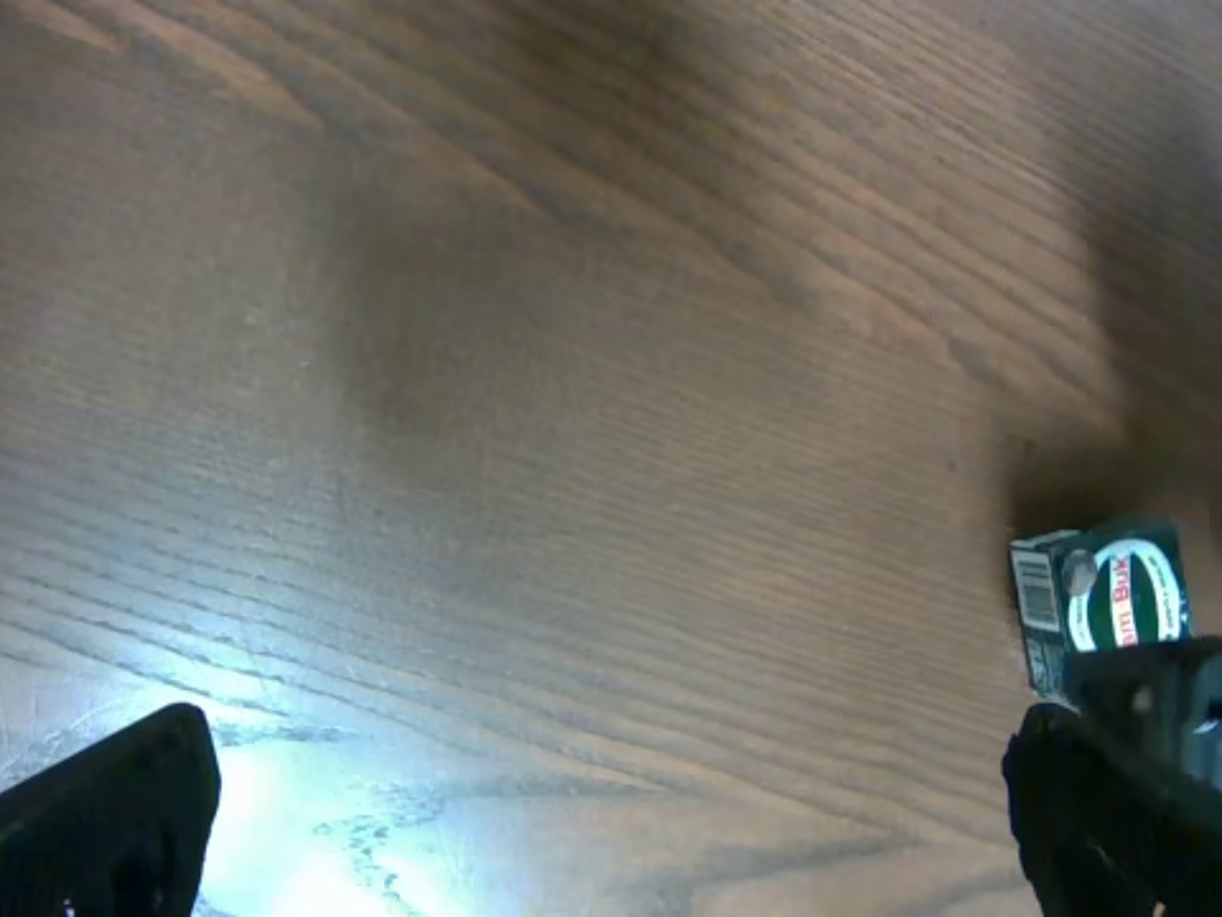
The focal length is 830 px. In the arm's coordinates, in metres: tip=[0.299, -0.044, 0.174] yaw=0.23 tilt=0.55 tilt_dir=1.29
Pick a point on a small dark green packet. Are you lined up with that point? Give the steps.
Small dark green packet: pixel (1098, 576)
Going straight down, the gripper lands at: (438, 573)
Gap right in the image ≈ 0.243 m
Gap up in the image ≈ -0.003 m
Image right, in the arm's axes = (cos(yaw), sin(yaw)) = (cos(0.23), sin(0.23)) = (0.974, 0.228)
Image up, in the arm's axes = (-sin(yaw), cos(yaw)) = (-0.228, 0.974)
Move = gap right * image right + gap up * image up = 0.243 * (0.974, 0.228) + (-0.003) * (-0.228, 0.974) = (0.237, 0.052) m
New position = tip + move = (0.299, -0.044) + (0.237, 0.052) = (0.536, 0.008) m
Distance to move = sqrt(0.237^2 + 0.052^2) = 0.243 m
Lined up (within 0.02 m)? 0.243 >= 0.02, so no
